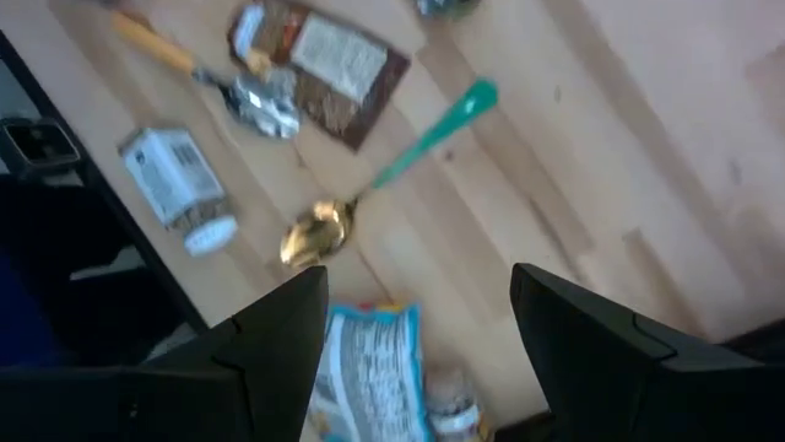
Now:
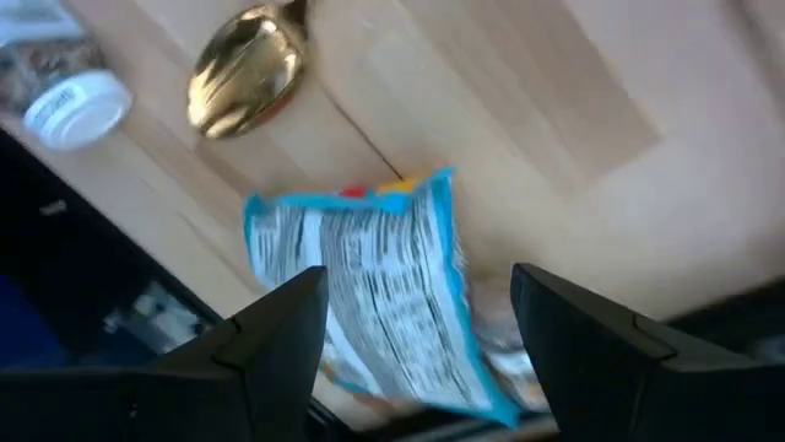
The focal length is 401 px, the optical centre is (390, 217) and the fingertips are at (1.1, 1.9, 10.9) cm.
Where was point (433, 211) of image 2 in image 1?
[407, 325]
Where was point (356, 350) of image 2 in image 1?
[349, 405]
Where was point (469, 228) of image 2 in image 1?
[427, 338]
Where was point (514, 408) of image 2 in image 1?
out of view
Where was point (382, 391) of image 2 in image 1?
[359, 438]
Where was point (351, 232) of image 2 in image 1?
[360, 330]
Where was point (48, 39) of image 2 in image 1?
[210, 198]
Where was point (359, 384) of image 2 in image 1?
[343, 436]
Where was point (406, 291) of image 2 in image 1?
[387, 369]
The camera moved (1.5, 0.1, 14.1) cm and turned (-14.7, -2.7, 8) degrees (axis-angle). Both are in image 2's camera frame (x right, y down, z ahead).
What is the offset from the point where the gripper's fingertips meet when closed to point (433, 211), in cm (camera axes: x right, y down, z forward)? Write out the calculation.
Same point in image 1: (407, 325)
Lens distortion: small
Corrected for the turn = (407, 325) rotated by (14.7, 2.7, -8) degrees = (433, 216)
Shift in y = 216 − 211 = 5 px, too small to triangulate
Depth by eye ≈ 15.3 cm
Right of the camera = (x − centre x) × depth / focal length = (433 − 390) × 15.3 / 401 = 1.6 cm
Down from the camera = (y − centre y) × depth / focal length = (211 − 217) × 15.3 / 401 = -0.2 cm
From the fingertips = (right, down, depth) − fingertips = (1.6, -0.2, 15.3) − (1.1, 1.9, 10.9) = (0.5, -2.1, 4.4) cm
Between the fingers? no
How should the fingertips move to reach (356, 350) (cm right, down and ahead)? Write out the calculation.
Same point in image 1: (349, 405)
Lens distortion: small
Corrected for the turn = (349, 405) rotated by (14.7, 2.7, -8) degrees = (388, 293)
Shift in y = 293 − 350 = -57 px
Pixels from centre = 293 − 217 = 76 px
Depth = (focal length × move down − pixels from centre × move ahead) / shift = (401 × 0.1 − 76 × 14.1) / (-57) = (40.1 − 1071.6) / (-57) = -1031.5 / (-57) = 18.1 cm
Right of the camera = (x − centre x) × depth / focal length = (356 − 390) × 18.1 / 401 = -1.5 cm
Down from the camera = (y − centre y) × depth / focal length = (350 − 217) × 18.1 / 401 = 6.0 cm
From the fingertips = (right, down, depth) − fingertips = (-1.5, 6.0, 18.1) − (1.1, 1.9, 10.9) = (-2.6, 4.1, 7.2) cm
Between the fingers? no
